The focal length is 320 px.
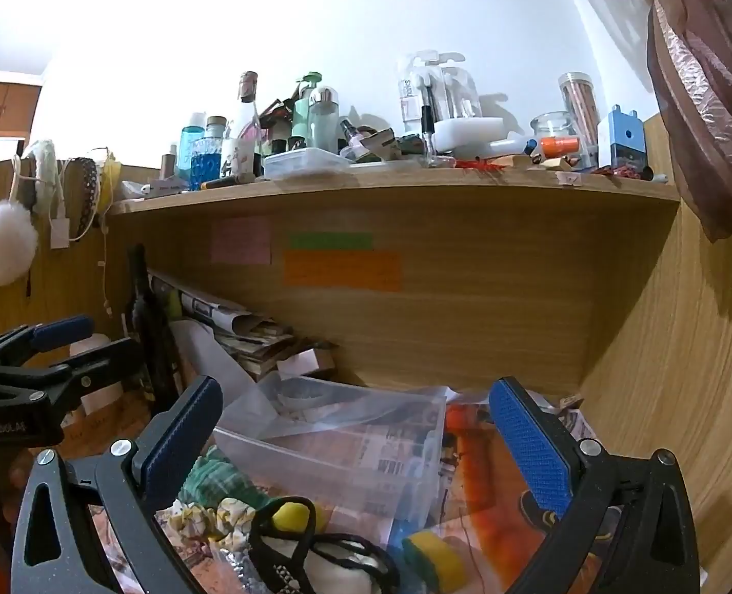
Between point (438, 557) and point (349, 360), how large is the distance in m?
0.381

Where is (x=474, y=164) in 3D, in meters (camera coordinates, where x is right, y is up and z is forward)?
(0.091, 0.110, 0.237)

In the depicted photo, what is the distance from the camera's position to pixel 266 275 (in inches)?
21.94

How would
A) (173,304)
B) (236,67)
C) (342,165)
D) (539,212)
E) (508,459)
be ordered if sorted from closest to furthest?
(342,165)
(508,459)
(539,212)
(173,304)
(236,67)

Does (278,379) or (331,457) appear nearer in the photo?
(331,457)

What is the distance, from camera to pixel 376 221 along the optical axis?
48.2 centimetres

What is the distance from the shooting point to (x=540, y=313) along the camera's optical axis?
1.421ft

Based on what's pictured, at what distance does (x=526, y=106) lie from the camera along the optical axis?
389mm

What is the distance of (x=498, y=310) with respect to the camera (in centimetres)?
45.3

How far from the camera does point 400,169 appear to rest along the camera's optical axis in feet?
0.826

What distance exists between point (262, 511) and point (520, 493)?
0.930 ft

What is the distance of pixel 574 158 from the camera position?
231 millimetres

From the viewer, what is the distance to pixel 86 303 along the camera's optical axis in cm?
36.8

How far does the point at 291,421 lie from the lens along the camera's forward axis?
44.7 centimetres

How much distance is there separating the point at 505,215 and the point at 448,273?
0.123 meters

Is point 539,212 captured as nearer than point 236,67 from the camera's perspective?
Yes

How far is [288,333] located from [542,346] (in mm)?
433

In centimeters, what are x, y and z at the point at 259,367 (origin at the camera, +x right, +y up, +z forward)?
(-16.5, -11.0, 46.8)

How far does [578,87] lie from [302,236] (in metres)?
0.499

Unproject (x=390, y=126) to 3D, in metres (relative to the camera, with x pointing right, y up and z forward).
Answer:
(0.042, 0.275, 0.460)

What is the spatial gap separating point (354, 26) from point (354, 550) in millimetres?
757

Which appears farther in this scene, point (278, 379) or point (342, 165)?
point (278, 379)

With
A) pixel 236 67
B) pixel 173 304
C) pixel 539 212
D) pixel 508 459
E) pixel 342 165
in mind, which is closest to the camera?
pixel 342 165
